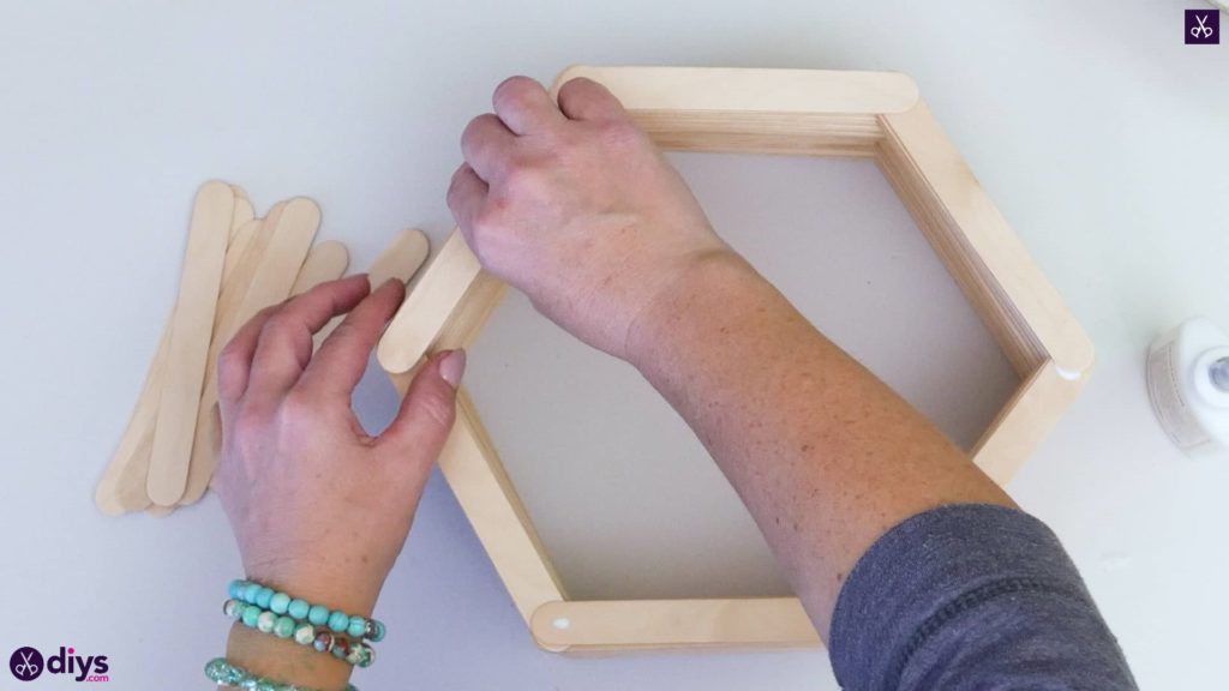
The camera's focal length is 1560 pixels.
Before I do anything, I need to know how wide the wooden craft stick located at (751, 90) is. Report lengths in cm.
1.7 cm
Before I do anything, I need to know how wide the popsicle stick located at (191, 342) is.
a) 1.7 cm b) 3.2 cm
a
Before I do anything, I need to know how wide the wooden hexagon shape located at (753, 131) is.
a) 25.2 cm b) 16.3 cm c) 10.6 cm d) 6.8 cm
a
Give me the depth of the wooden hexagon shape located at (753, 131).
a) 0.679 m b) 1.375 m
a
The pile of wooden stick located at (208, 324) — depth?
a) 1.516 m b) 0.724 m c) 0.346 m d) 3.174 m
b
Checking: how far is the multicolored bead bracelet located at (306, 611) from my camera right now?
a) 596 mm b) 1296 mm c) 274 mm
a
